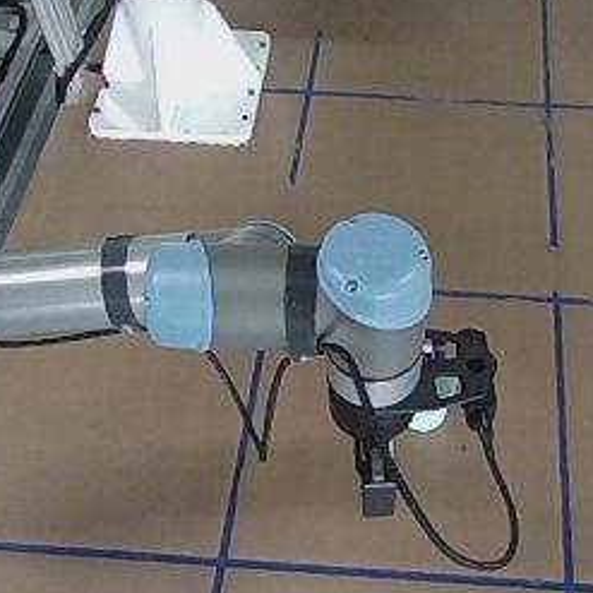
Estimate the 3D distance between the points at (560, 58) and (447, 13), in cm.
23.2
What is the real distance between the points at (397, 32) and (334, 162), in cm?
33.2
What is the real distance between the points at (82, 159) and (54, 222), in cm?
13.2
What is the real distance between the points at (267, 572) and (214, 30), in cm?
83.6
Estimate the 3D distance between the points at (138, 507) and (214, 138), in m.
0.619
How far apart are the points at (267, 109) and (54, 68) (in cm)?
36.7
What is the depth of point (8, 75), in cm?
259.8
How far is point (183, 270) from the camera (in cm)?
59.1
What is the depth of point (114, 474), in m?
1.088
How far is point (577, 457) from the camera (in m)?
1.100
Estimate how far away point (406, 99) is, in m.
1.471
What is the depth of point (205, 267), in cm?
59.2
